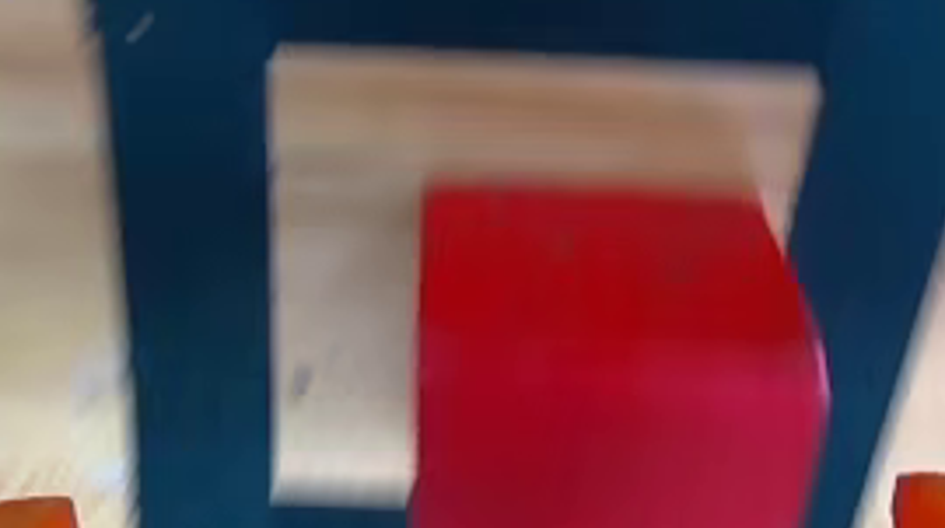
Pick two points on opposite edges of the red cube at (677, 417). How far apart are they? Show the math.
True size ~ 3.9 cm
Opposite edges: (419, 410), (825, 422)
Apparent size = sqrt((825 - 419)**2 + (422 - 410)**2) = 406 px
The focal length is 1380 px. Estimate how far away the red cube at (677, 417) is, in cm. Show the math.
Distance from the camera = focal length * true size / apparent size = 1380 * 3.9 / 406 = 13.3 cm
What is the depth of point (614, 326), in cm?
13.6
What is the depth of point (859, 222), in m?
0.165
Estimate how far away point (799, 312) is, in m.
0.139
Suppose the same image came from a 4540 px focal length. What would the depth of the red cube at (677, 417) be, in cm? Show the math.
Distance from the camera = focal length * true size / apparent size = 4540 * 3.9 / 406 = 43.6 cm
